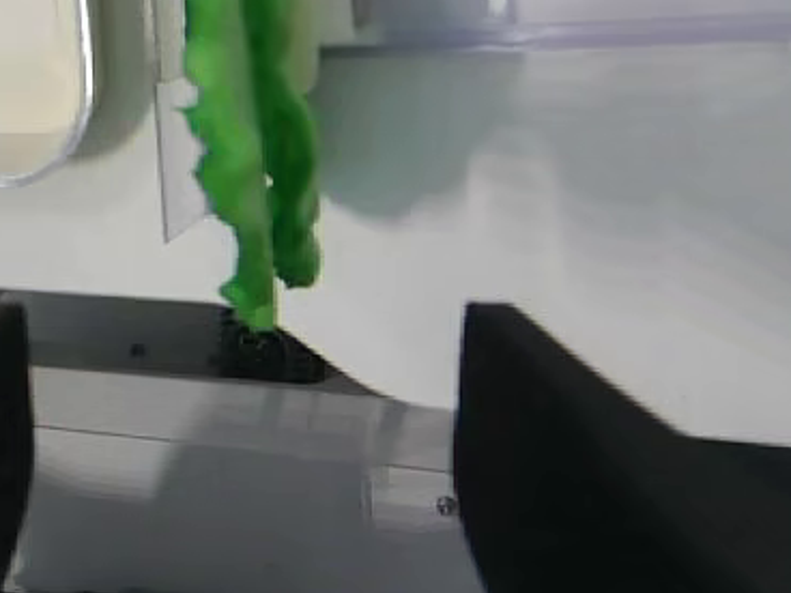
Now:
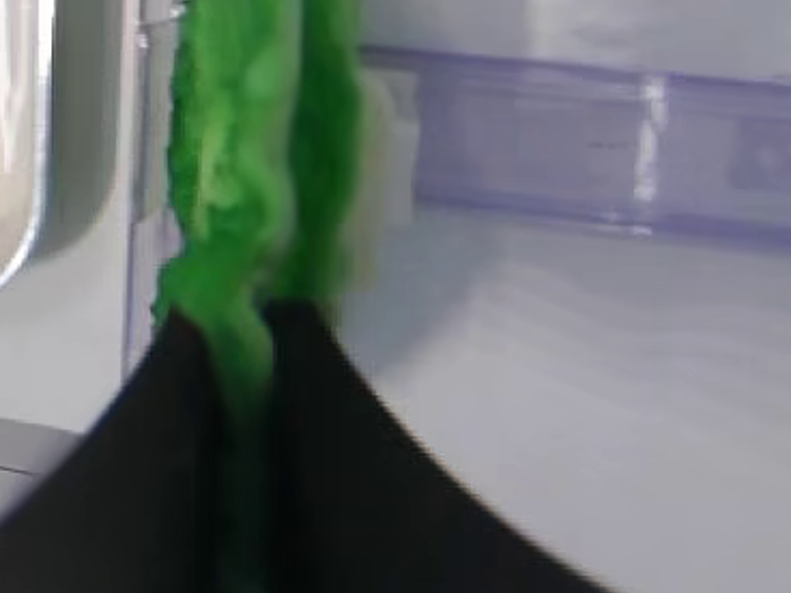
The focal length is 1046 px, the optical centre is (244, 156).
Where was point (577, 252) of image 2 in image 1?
[540, 76]
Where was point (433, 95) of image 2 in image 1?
out of view
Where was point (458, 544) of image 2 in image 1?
on the gripper
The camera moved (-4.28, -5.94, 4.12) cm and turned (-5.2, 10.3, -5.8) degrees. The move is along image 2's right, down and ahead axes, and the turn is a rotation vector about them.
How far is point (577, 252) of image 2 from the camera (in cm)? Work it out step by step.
In image 1: (540, 76)
Lens distortion: small
With the camera's turn undone = (540, 76) rotated by (5.2, -10.3, 5.8) degrees = (358, 4)
Shift in y = 4 − 252 = -248 px
Pixels from centre = 4 − 156 = -152 px
Depth = (focal length × move down − pixels from centre × move ahead) ÷ shift = (1046 × (-5.94) − (-152) × 4.12) ÷ (-248) = (-6213.24 − (-626.24)) ÷ (-248) = -5587 ÷ (-248) = 22.5 cm
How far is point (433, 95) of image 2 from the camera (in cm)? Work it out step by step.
In image 1: out of view, so can't triangulate
Estimated depth ≈ 22.3 cm
